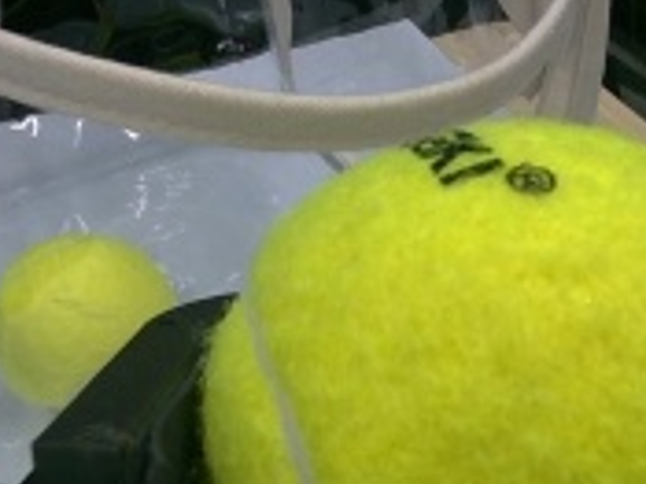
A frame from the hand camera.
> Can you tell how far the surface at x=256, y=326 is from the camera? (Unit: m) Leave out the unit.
0.074
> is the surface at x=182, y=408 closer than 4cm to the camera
no
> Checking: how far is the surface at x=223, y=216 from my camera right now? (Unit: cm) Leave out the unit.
40.4
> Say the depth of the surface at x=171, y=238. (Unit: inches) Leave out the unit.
15.5
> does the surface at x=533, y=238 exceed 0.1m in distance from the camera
no
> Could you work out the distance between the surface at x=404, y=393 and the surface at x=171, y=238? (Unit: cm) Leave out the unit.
34.0
